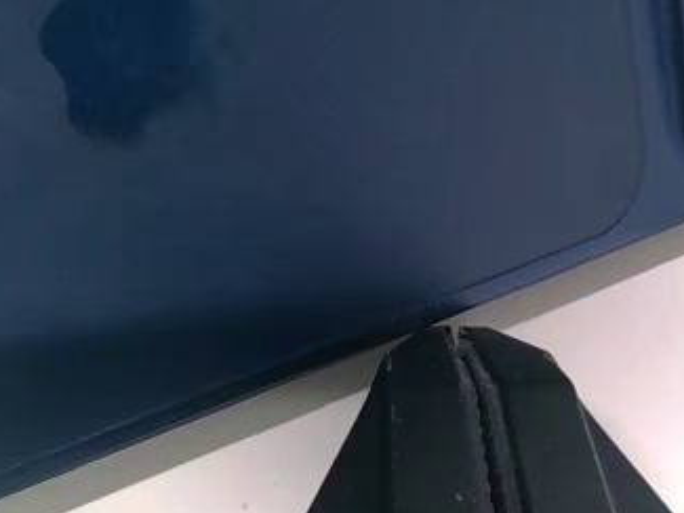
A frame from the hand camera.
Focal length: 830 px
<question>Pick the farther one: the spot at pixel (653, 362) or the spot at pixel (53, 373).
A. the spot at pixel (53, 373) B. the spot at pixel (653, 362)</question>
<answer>B.</answer>
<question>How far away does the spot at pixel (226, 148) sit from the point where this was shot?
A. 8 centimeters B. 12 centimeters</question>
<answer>A.</answer>
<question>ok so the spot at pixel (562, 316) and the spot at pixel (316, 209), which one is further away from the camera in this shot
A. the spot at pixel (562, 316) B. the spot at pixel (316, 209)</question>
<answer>A.</answer>
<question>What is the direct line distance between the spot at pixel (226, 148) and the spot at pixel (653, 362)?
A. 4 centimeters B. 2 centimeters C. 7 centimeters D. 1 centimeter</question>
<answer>C.</answer>
